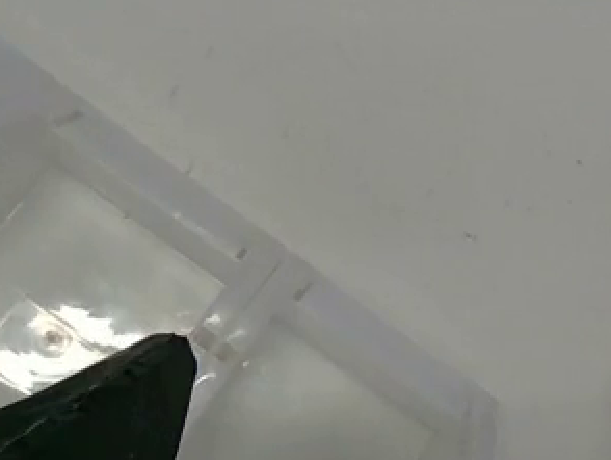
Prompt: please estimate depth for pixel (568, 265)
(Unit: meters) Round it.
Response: 0.42

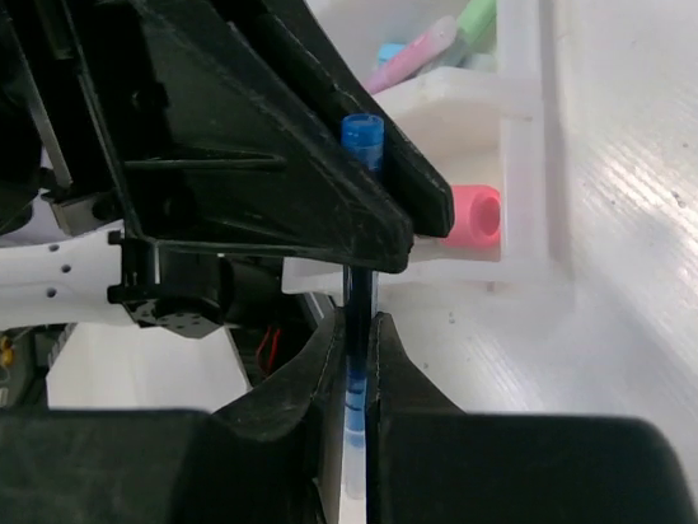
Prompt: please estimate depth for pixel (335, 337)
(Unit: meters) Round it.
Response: 0.12

